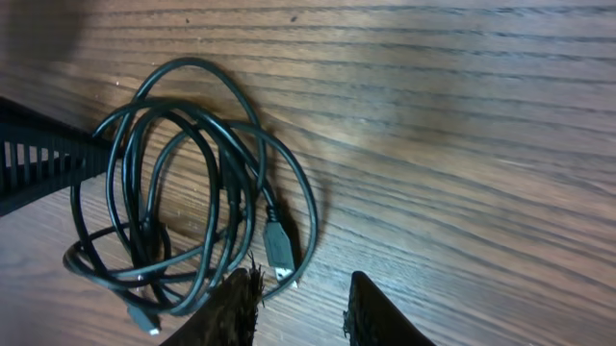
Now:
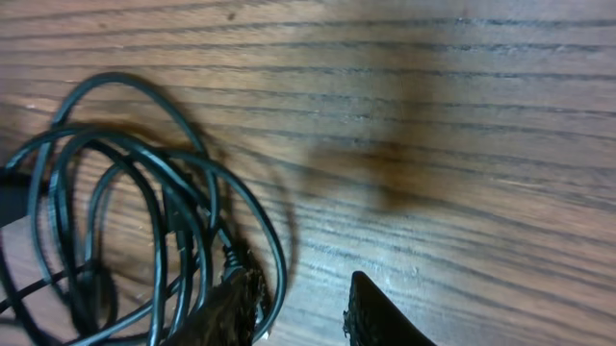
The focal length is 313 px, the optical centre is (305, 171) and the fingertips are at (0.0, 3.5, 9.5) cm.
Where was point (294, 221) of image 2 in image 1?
[328, 188]
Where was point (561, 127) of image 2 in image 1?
[550, 119]
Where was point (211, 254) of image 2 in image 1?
[255, 209]
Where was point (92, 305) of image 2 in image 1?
[148, 253]
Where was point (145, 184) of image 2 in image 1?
[207, 147]
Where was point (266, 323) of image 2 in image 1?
[294, 274]
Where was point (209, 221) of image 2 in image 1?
[256, 181]
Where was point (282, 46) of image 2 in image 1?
[332, 45]
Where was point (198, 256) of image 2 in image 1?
[245, 209]
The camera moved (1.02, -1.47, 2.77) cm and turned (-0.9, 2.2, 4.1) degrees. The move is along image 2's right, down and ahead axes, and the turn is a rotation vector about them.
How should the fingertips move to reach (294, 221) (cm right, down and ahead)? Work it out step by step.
In image 1: (328, 188)
Lens distortion: small
With the camera's turn undone = (328, 188) rotated by (0.9, -2.2, -4.1) degrees = (317, 182)
Parallax in y = 182 − 221 = -39 px
Pixels from centre = 182 − 171 = 11 px
Depth = (focal length × move down − pixels from centre × move ahead) / parallax = (313 × (-1.47) − 11 × 2.77) / (-39) = (-460.11 − 30.47) / (-39) = -490.58 / (-39) = 12.6 cm
Right of the camera = (x − centre x) × depth / focal length = (294 − 305) × 12.6 / 313 = -0.4 cm
Down from the camera = (y − centre y) × depth / focal length = (221 − 171) × 12.6 / 313 = 2.0 cm
From the fingertips = (right, down, depth) − fingertips = (-0.4, 2.0, 12.6) − (0.0, 3.5, 9.5) = (-0.4, -1.5, 3.1) cm
If I closed now, would that point be between the fingertips? no
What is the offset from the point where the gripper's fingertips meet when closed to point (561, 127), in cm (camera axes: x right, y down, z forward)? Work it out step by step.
In image 1: (550, 119)
Lens distortion: small
With the camera's turn undone = (550, 119) rotated by (0.9, -2.2, -4.1) degrees = (528, 99)
Parallax in x = 528 − 561 = -33 px
Pixels from centre = 528 − 305 = 223 px
Depth = (focal length × move right − pixels from centre × move ahead) / parallax = (313 × 1.02 − 223 × 2.77) / (-33) = (319.26 − 617.71) / (-33) = -298.45 / (-33) = 9.0 cm
Right of the camera = (x − centre x) × depth / focal length = (561 − 305) × 9.0 / 313 = 7.4 cm
Down from the camera = (y − centre y) × depth / focal length = (127 − 171) × 9.0 / 313 = -1.3 cm
From the fingertips = (right, down, depth) − fingertips = (7.4, -1.3, 9.0) − (0.0, 3.5, 9.5) = (7.4, -4.8, -0.5) cm
If I closed now, would that point be between the fingertips? no
